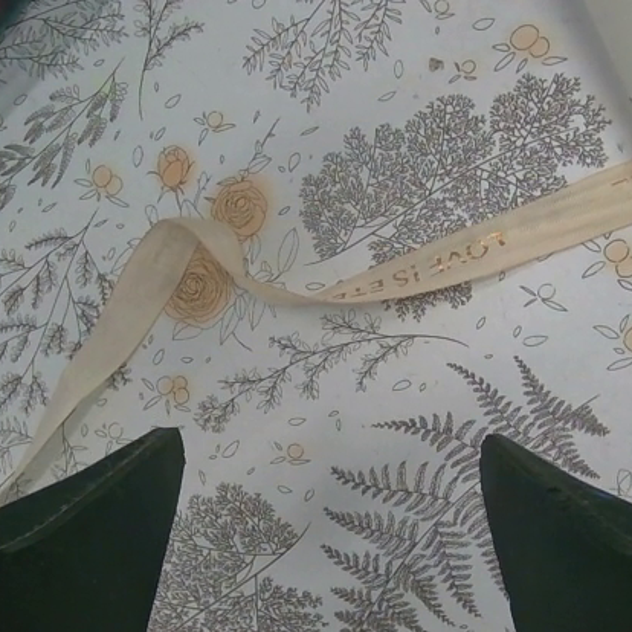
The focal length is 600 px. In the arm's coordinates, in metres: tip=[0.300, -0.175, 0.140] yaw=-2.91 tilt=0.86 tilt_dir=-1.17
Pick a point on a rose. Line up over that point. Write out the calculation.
Rose: at (240, 206)
Going straight down, the gripper lands at: (387, 404)
Error right in the picture: about -0.068 m
Error up in the picture: about 0.091 m
Picture right, in the arm's axes = (cos(yaw), sin(yaw)) = (cos(-2.91), sin(-2.91)) = (-0.973, -0.230)
Picture up, in the arm's axes = (-sin(yaw), cos(yaw)) = (0.230, -0.973)
Move = error right * picture right + error up * picture up = -0.068 * (-0.973, -0.230) + 0.091 * (0.230, -0.973) = (0.087, -0.073) m
Goal = tip + move = (0.300, -0.175) + (0.087, -0.073) = (0.387, -0.248) m
Distance to move = sqrt(0.087^2 + (-0.073)^2) = 0.114 m
Lined up to begin with (within 0.02 m)? 0.114 >= 0.02, so no
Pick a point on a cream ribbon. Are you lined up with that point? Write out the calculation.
Cream ribbon: at (626, 194)
Going straight down, the gripper lands at: (387, 404)
Error right in the picture: about 0.098 m
Error up in the picture: about 0.087 m
Picture right, in the arm's axes = (cos(yaw), sin(yaw)) = (cos(-2.91), sin(-2.91)) = (-0.973, -0.230)
Picture up, in the arm's axes = (-sin(yaw), cos(yaw)) = (0.230, -0.973)
Move = error right * picture right + error up * picture up = 0.098 * (-0.973, -0.230) + 0.087 * (0.230, -0.973) = (-0.075, -0.107) m
Goal = tip + move = (0.300, -0.175) + (-0.075, -0.107) = (0.225, -0.282) m
Distance to move = sqrt((-0.075)^2 + (-0.107)^2) = 0.131 m
Lined up (within 0.02 m)? 0.131 >= 0.02, so no
